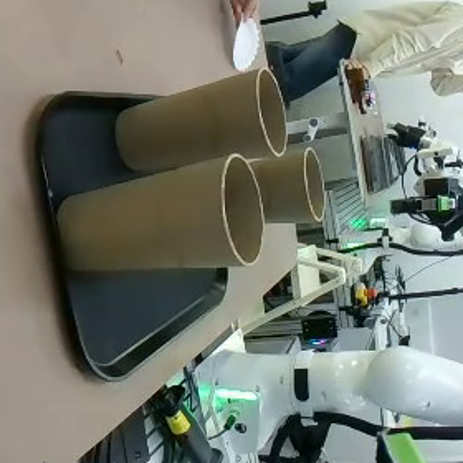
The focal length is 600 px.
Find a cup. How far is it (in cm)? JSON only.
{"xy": [190, 217], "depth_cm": 41.6}
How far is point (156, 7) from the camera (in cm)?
70.8
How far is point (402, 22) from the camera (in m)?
2.190
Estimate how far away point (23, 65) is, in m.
0.454
